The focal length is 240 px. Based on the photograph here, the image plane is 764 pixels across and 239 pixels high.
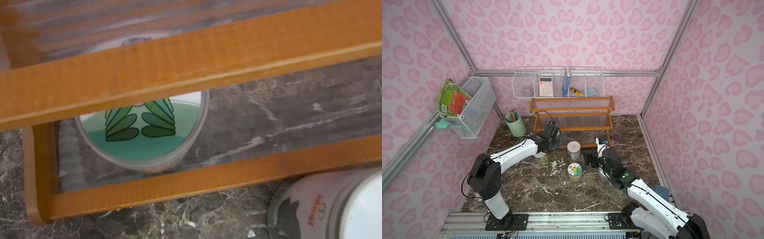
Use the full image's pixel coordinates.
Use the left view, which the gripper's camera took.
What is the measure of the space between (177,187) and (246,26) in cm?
14.8

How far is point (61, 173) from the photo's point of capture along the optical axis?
0.716 ft

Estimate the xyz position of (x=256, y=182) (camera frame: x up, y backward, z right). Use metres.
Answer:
(-0.051, -0.214, 0.054)

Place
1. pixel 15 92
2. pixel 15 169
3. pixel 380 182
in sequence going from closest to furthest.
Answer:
pixel 15 92 < pixel 380 182 < pixel 15 169

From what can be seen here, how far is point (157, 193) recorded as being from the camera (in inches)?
7.92

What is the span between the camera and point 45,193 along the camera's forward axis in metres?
0.19

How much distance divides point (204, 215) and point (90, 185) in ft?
0.36

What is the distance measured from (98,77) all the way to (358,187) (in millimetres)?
145

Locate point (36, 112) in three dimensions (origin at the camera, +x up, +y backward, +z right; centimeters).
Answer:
(0.2, -7.6, -5.4)

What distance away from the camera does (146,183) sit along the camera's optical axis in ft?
0.67

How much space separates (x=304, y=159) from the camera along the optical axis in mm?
219

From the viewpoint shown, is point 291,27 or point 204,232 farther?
point 204,232

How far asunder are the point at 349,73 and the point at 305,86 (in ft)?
0.15

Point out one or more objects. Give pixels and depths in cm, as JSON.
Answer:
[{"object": "green leaf lid", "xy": [143, 129], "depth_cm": 13.4}]

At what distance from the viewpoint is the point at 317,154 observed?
222 mm

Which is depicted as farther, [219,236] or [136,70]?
[219,236]

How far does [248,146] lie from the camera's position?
0.779 ft

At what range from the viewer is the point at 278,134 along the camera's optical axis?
0.24 metres
